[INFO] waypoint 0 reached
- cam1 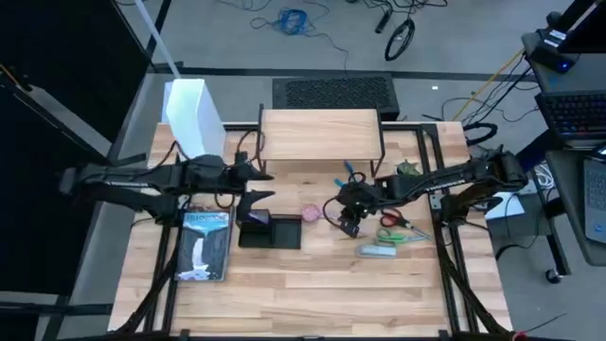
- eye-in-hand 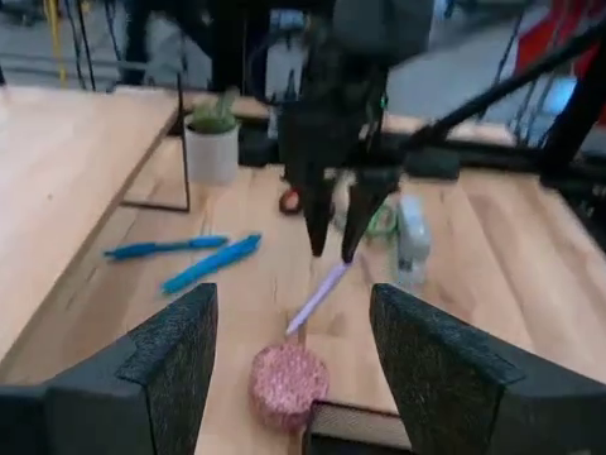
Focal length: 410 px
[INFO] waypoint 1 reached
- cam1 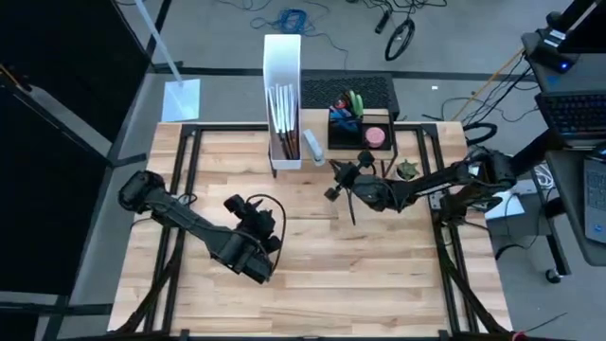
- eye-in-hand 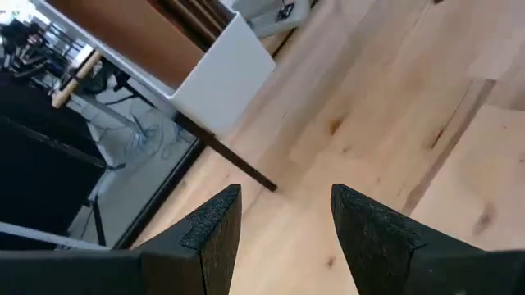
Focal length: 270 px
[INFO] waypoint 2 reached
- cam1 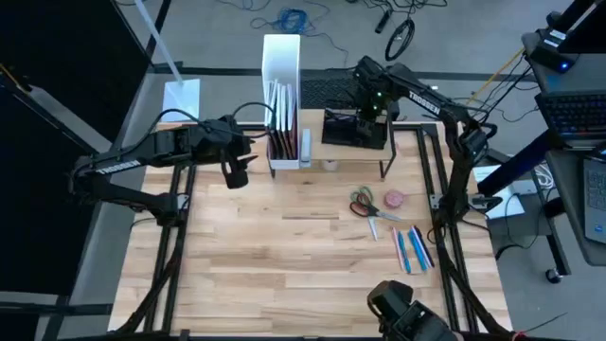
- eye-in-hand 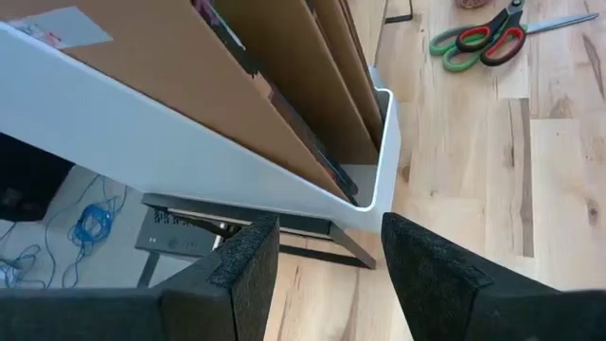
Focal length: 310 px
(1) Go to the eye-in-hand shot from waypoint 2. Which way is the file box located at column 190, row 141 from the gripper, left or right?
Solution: left
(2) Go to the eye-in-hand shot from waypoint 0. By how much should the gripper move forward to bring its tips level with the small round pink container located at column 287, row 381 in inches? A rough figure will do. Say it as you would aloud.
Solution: six inches
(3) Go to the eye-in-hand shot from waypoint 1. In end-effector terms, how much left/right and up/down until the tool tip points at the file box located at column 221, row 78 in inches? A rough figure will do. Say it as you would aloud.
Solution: left two inches, up one inch
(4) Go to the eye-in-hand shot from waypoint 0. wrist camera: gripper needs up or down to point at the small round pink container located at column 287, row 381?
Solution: down
